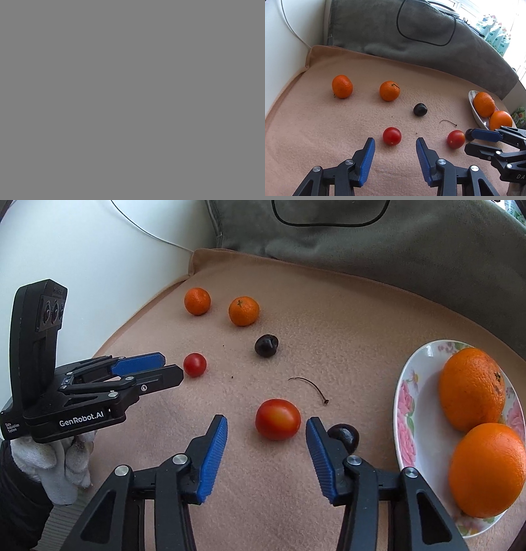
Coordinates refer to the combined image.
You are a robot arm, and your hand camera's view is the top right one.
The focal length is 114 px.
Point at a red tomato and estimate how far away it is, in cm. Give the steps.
Location: (392, 136)
Edges: (391, 126), (391, 146)
Size in the image = 146 - 126 = 20 px
True size: about 2.5 cm
Distance = focal length * true size / size in the image = 114 * 2.5 / 20 = 14.2 cm
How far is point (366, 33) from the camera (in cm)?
24.7
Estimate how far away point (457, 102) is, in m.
0.262
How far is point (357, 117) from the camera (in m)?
0.166
